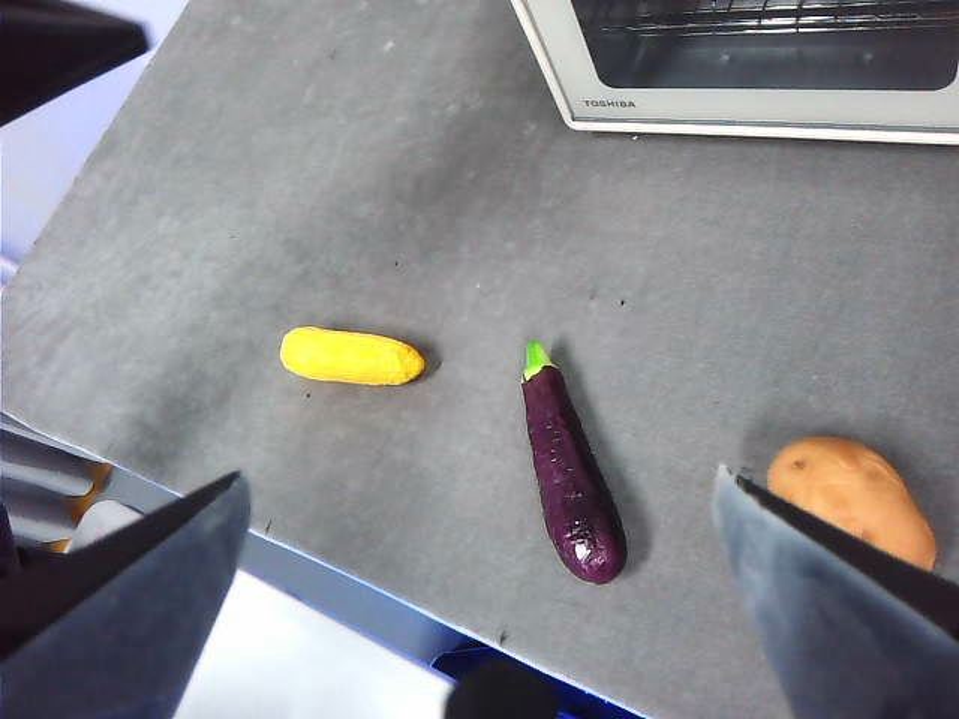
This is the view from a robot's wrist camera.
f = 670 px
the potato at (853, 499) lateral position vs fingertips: 182 millimeters to the right
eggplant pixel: (570, 472)
